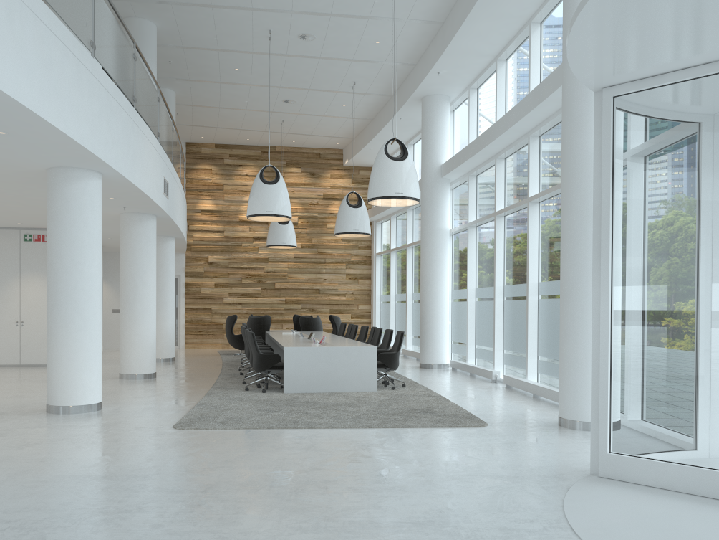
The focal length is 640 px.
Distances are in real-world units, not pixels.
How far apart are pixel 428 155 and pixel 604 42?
10.2m

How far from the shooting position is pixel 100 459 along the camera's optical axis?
18.1ft

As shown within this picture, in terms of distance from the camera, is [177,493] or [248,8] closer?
[177,493]

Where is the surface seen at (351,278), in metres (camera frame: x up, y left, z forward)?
(-0.30, 0.25, 21.56)

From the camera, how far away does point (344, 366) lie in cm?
1005

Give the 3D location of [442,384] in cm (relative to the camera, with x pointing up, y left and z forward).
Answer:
(-205, -150, 1132)

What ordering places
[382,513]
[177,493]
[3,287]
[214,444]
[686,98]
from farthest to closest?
[3,287], [214,444], [686,98], [177,493], [382,513]

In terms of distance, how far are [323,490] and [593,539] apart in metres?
1.91

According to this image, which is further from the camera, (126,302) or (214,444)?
(126,302)

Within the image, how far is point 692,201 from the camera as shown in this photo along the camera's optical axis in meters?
4.72

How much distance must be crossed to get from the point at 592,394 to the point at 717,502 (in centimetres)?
116

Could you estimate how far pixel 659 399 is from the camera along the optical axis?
477 centimetres

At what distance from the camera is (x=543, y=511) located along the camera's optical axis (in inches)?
163

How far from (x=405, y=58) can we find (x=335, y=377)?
7490 millimetres

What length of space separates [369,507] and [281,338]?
844 cm

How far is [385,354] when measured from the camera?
10.4 m

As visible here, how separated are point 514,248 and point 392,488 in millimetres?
7697

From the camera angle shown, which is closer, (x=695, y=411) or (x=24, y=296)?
(x=695, y=411)

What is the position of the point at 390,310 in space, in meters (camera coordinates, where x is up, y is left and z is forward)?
(-1.26, -0.97, 19.80)

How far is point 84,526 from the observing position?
3.80m

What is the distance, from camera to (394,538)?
3.64m

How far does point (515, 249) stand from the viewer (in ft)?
38.0

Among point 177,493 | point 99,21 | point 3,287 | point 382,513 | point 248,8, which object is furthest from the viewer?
point 3,287
